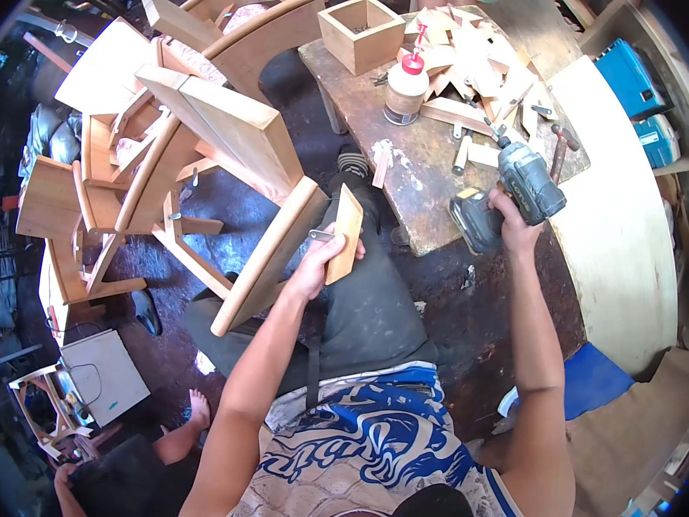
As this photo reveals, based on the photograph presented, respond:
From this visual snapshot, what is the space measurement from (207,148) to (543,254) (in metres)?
1.399

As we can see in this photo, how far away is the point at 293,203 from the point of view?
475mm

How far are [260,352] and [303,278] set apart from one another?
0.130 m

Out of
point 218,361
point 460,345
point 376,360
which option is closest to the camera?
point 376,360

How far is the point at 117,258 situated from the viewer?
125.8cm

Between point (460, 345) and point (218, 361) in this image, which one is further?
point (460, 345)

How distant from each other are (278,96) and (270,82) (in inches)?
5.79

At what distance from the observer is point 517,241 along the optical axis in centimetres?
30.5

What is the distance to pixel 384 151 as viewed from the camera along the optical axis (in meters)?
0.509

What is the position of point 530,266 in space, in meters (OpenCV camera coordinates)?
(0.268, 0.007, 0.313)

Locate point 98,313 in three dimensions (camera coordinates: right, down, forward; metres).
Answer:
(-1.788, 0.374, 1.265)

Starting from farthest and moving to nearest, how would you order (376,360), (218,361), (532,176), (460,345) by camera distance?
(460,345) > (218,361) > (376,360) > (532,176)

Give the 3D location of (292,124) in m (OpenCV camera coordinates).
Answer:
(-0.226, -0.595, 1.044)

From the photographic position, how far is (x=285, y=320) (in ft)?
1.281

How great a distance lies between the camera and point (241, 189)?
3.565 feet

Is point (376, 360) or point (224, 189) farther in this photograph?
point (224, 189)

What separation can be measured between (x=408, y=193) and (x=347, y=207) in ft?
0.668

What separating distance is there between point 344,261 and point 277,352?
174 mm

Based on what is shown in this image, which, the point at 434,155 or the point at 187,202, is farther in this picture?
the point at 187,202

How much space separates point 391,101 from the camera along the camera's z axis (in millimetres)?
429

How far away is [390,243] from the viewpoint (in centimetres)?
102.6

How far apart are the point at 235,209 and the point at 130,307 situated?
0.987m

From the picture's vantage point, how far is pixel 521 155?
0.248 m
